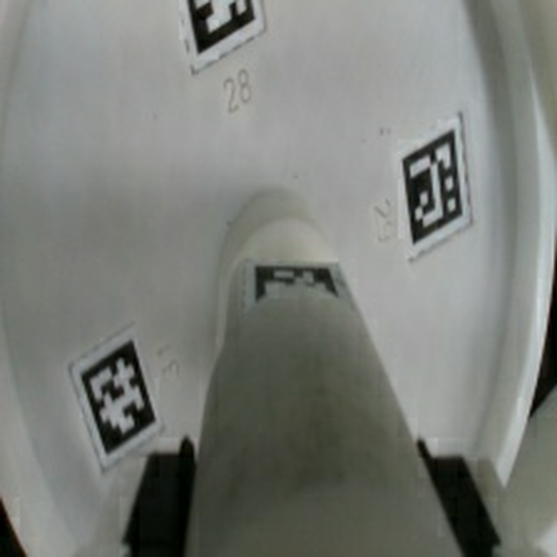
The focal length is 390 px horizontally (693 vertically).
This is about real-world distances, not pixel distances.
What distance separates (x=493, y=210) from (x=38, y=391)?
0.174m

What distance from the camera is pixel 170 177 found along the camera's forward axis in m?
0.137

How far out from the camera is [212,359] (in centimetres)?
14.9

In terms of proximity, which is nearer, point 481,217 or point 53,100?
point 53,100

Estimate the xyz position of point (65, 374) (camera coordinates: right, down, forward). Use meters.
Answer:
(-0.078, 0.020, 0.143)

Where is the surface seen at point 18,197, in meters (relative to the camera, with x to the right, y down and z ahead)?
(-0.088, -0.014, 0.131)

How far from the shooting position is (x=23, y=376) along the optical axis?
140mm

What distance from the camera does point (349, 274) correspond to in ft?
0.496

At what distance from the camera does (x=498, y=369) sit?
161 millimetres

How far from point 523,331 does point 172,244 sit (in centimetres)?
13.5

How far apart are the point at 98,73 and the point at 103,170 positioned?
1.8cm

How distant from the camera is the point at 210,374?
0.150 m

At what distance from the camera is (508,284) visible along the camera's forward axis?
15.7cm

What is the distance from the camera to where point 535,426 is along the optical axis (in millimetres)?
168

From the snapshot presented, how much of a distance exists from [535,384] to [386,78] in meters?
0.090

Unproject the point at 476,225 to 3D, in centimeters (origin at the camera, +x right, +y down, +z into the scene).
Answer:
(7.5, -1.1, 15.3)

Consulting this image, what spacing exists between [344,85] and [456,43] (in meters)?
0.041

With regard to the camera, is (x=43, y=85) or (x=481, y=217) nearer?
(x=43, y=85)

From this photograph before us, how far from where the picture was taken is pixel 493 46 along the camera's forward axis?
142 mm

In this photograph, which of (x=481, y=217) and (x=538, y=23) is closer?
(x=538, y=23)

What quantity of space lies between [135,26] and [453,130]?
0.373ft
